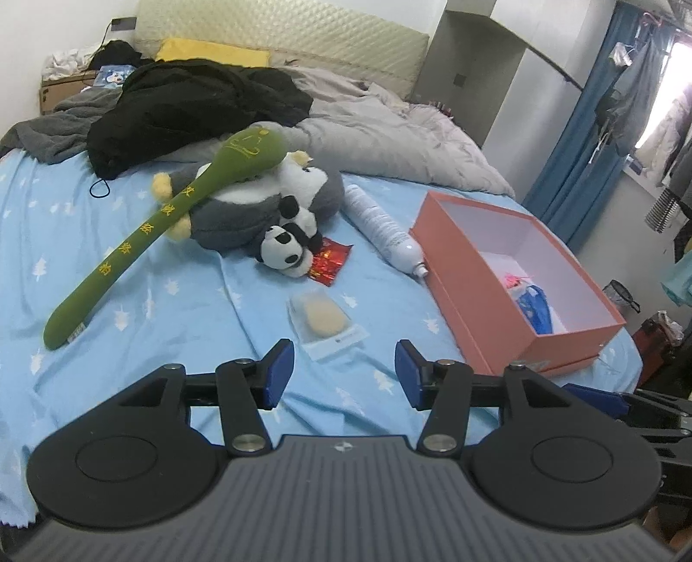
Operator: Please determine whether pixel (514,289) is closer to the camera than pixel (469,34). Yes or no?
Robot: yes
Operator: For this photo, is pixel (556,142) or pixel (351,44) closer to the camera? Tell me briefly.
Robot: Pixel (351,44), it seems.
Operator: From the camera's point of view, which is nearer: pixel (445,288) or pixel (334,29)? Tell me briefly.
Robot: Pretty sure it's pixel (445,288).
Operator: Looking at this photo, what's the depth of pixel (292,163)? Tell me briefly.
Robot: 0.49 m.
